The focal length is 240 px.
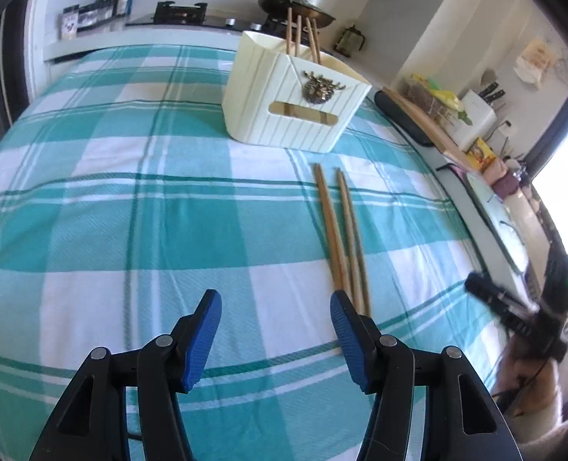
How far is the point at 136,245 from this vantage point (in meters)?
0.157

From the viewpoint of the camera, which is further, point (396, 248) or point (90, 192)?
point (396, 248)

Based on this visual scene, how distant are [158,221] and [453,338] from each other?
363 mm

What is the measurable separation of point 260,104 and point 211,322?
0.736ft

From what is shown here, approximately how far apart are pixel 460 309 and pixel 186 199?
1.259 ft

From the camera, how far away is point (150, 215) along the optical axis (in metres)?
0.176

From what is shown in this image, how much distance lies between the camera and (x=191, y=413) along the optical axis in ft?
0.354

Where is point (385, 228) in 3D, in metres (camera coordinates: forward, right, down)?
(0.286, 0.132, -0.004)

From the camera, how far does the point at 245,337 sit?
6.04 inches

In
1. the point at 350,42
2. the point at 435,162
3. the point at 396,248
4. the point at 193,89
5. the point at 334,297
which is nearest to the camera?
the point at 334,297

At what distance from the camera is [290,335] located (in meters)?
0.166

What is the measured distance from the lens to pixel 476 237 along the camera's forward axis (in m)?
0.369

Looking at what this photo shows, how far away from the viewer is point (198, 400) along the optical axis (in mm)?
115

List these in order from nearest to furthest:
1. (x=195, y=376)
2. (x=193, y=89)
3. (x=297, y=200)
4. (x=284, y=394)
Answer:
1. (x=195, y=376)
2. (x=284, y=394)
3. (x=297, y=200)
4. (x=193, y=89)

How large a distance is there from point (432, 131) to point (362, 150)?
276 millimetres

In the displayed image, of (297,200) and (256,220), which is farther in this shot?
(297,200)

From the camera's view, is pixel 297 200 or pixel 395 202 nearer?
pixel 297 200

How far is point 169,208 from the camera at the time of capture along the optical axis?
0.188m

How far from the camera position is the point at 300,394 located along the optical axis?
140 mm

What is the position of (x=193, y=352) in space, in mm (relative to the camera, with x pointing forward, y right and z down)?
(71, -32, 43)

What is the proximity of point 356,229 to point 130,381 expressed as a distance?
24.6 centimetres

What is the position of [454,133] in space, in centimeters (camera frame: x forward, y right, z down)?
(71.0, 69.7, -39.4)

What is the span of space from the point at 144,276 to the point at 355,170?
0.310m
